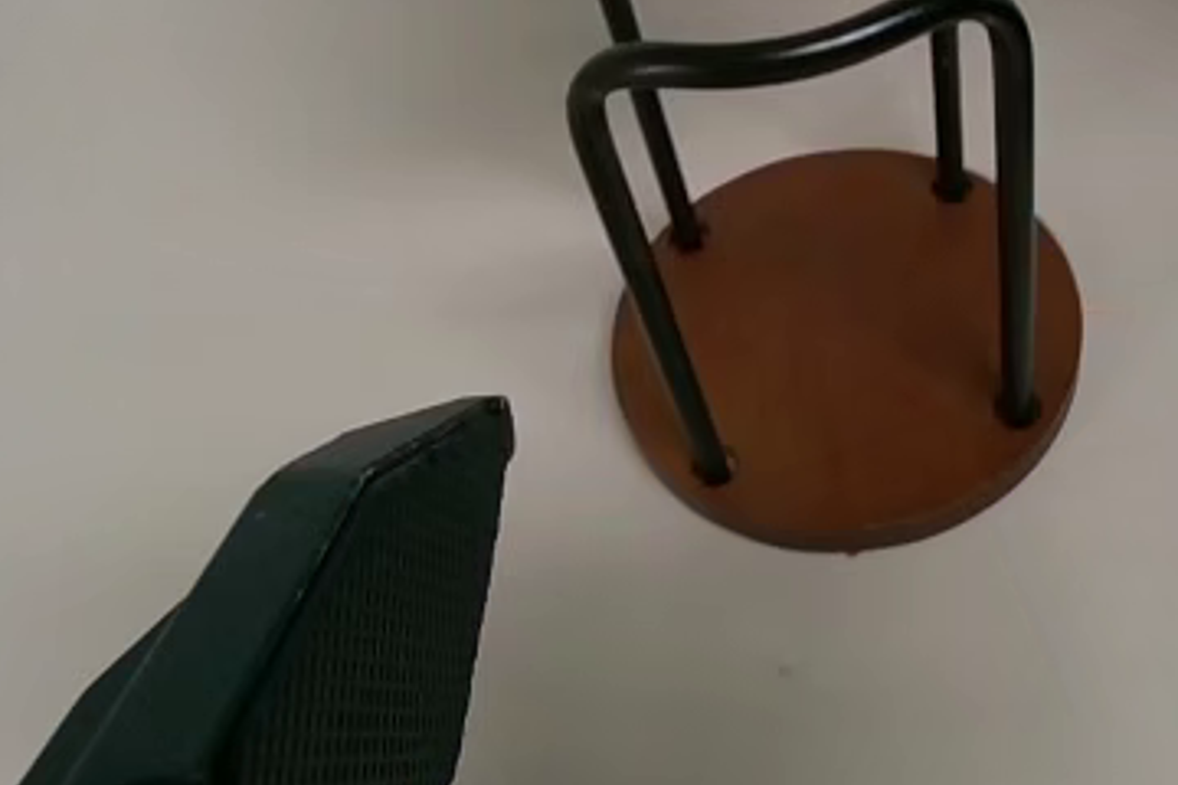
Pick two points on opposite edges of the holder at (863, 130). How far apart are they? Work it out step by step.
Actual span: about 6.6 cm
Opposite edges: (588, 181), (1032, 99)
Span in the image = sqrt((1032 - 588)^2 + (181 - 99)^2) = 452 px
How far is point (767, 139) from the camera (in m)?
0.31
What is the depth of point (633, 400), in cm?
26.3
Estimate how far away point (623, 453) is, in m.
0.26
